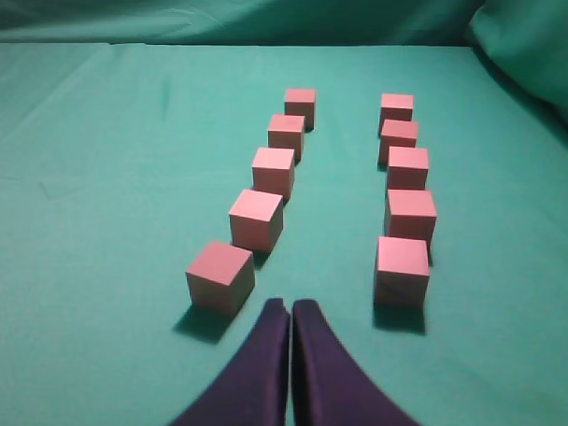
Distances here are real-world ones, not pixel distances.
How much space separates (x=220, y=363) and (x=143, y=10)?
0.601 meters

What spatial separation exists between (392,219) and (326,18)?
1.467 feet

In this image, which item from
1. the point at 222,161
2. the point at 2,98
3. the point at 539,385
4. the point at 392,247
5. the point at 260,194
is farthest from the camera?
the point at 2,98

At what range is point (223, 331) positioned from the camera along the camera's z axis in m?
0.271

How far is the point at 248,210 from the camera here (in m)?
0.316

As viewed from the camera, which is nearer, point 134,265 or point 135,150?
point 134,265

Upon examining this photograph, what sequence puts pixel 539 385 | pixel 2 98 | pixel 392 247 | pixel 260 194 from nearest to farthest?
pixel 539 385, pixel 392 247, pixel 260 194, pixel 2 98

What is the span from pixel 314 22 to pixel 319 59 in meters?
0.083

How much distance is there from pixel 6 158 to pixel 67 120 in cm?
8.1

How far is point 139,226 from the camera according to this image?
0.344 m

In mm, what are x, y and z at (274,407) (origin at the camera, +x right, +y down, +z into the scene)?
(-2, 30, 73)

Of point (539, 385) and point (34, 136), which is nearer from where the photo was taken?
point (539, 385)

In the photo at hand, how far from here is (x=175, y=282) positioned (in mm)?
298

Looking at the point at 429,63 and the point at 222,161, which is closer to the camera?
the point at 222,161

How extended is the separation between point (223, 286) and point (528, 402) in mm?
168

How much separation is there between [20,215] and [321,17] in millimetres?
484

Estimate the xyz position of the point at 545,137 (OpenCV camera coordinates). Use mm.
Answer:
(250, -72, 437)

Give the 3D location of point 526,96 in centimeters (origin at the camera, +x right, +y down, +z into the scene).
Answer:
(27.1, -13.0, 50.7)

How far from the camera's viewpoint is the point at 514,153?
416 mm

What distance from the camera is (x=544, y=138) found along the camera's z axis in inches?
17.13

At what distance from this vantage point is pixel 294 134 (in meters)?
0.406

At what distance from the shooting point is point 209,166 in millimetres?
412

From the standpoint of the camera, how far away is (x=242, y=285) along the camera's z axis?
0.919 ft
